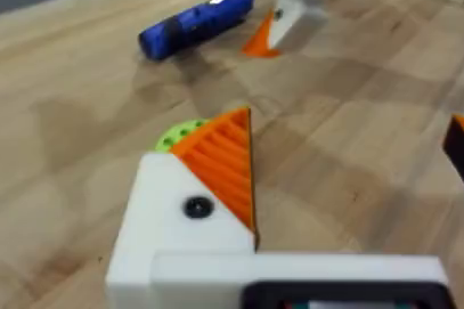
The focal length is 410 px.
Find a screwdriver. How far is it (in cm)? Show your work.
Position in the image: (195, 22)
Endpoints: (191, 8), (205, 40)
Size in the image = √((205 - 191)² + (40 - 8)²) = 35 px
True size ≈ 4.6 cm
Distance = focal length · true size / size in the image = 410 · 4.6 / 35 = 53.9 cm
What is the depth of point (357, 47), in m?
0.606
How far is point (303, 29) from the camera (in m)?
0.399
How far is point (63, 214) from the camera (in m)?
0.329
